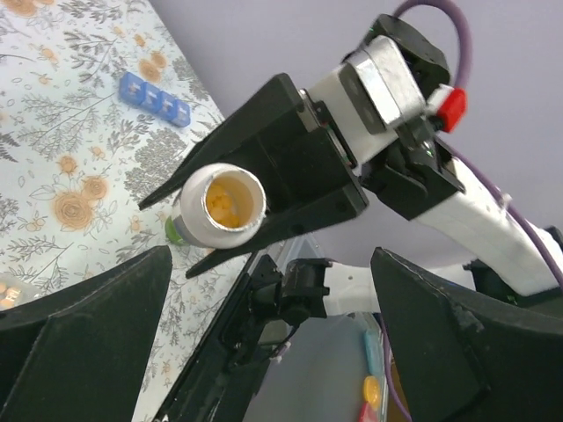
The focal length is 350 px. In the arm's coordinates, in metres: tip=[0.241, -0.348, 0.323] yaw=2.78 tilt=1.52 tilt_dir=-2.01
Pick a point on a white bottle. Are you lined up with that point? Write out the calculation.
White bottle: pixel (192, 224)
Spot straight below the gripper: (0, 350)
Gap right in the picture ≈ -0.011 m, ignoring height (the point only appears right of the landing spot because of the viewpoint)
Gap up in the picture ≈ 0.027 m
Picture right, in the arm's axes = (cos(yaw), sin(yaw)) = (cos(2.78), sin(2.78)) = (-0.935, 0.354)
Picture up, in the arm's axes = (-sin(yaw), cos(yaw)) = (-0.354, -0.935)
Move = gap right × picture right + gap up × picture up = -0.011 × (-0.935, 0.354) + 0.027 × (-0.354, -0.935) = (0.001, -0.029) m
Goal = tip + move = (0.241, -0.348) + (0.001, -0.029) = (0.242, -0.377) m
Length of the move = √(0.001² + (-0.029)²) = 0.029 m
Lined up (within 0.02 m)? 0.029 ≥ 0.02, so no
